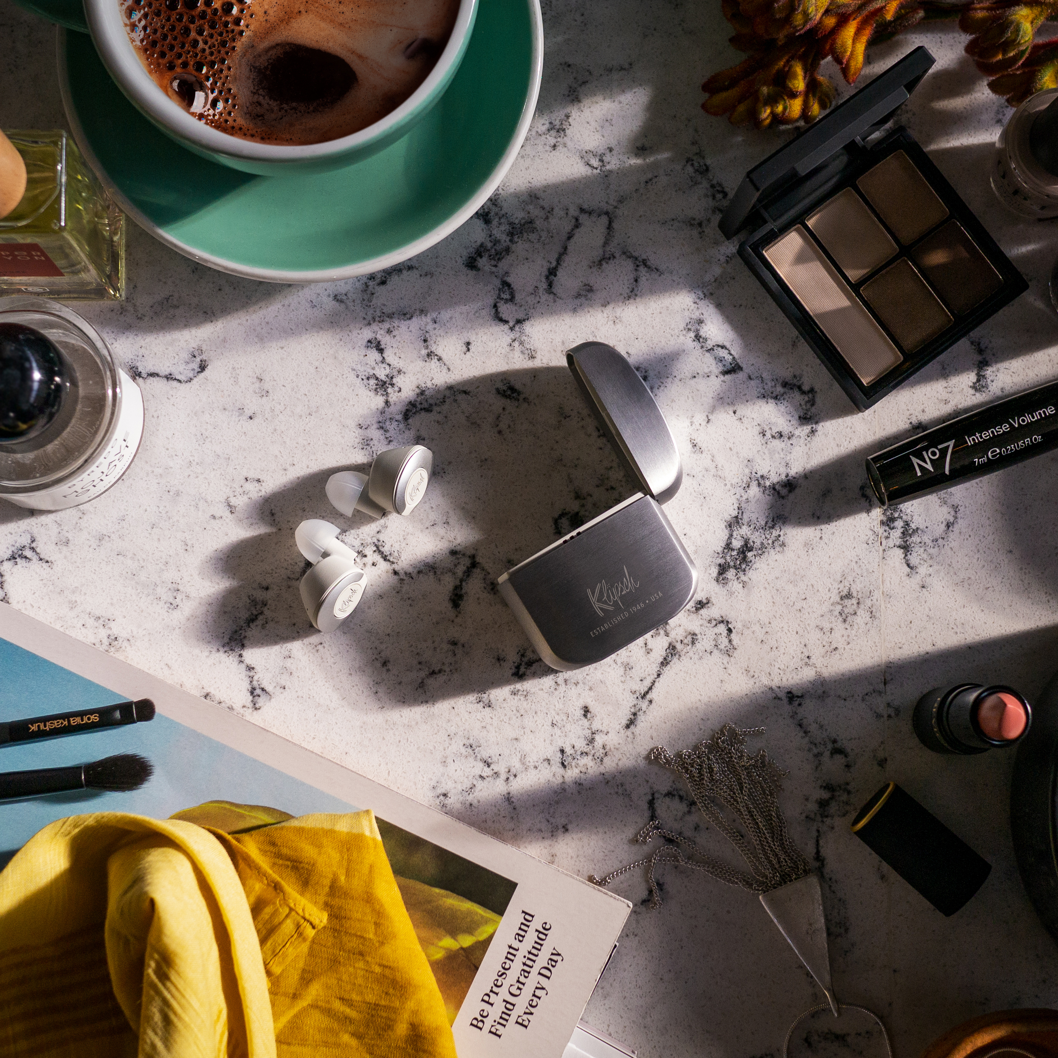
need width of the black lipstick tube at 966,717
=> 2 cm
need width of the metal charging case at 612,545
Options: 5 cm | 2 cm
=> 5 cm
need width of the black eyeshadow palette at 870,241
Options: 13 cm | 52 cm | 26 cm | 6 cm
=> 6 cm
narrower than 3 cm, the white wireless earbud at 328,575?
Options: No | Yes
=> Yes
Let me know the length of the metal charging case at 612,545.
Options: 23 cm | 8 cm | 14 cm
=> 8 cm
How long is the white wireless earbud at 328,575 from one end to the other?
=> 3 cm
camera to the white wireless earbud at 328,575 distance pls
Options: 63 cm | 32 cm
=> 32 cm
